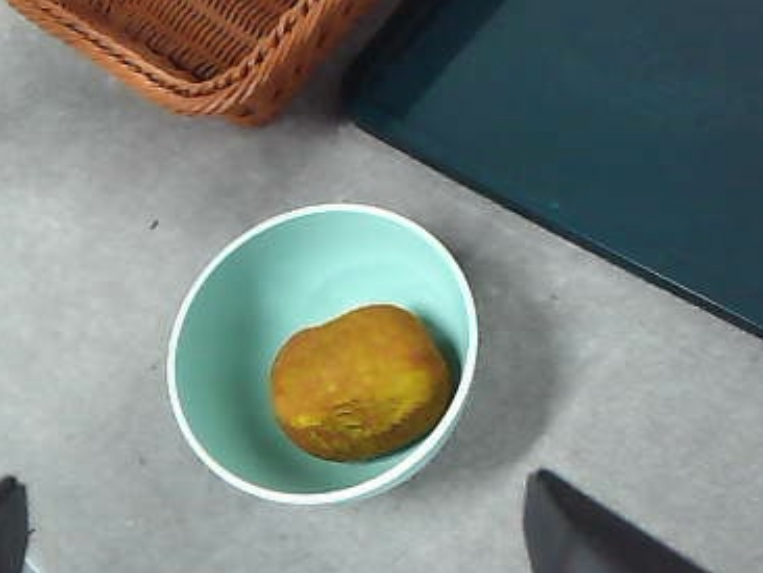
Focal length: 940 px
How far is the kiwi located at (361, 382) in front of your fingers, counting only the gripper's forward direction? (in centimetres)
Something like 20.7 cm.
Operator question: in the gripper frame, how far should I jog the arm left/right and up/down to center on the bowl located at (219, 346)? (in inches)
It's 0.9 in to the left and 3.7 in down in the gripper's frame.
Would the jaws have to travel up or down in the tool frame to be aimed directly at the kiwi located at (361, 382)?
In the gripper's own frame, the vertical direction toward the kiwi located at (361, 382) is down.
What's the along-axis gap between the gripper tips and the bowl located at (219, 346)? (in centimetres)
24.8 cm ahead.
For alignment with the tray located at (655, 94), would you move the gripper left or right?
Should be right.
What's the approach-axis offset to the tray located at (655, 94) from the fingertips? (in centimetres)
I'd say 30.4 cm.
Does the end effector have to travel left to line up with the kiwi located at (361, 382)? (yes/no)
no
